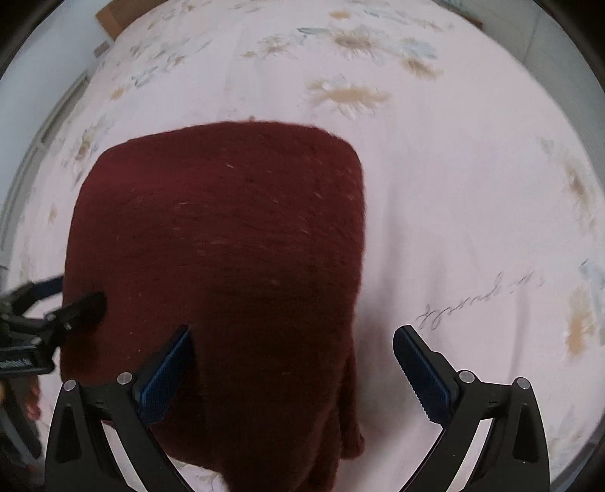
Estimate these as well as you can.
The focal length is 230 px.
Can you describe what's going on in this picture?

A dark red piece of fabric lies partly folded on a pale, flower-patterned surface. Black gripper jaws with blue pads reach in from the bottom of the view, and part of another black gripper shows at the left edge.

For this image, determine the depth of pixel (98,282).

117 mm

What's the camera's distance to pixel (152,261)?

112 mm

Which is the more distant of pixel (276,69) and pixel (376,414)?

Pixel (276,69)

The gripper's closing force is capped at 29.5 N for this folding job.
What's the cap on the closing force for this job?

The closing force is capped at 29.5 N.

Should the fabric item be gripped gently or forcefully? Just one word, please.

Gently

Depth of the dark red knit garment @ (219,265) from the viewer?

103 mm

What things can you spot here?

Dark red fabric, floral cover, black grippers

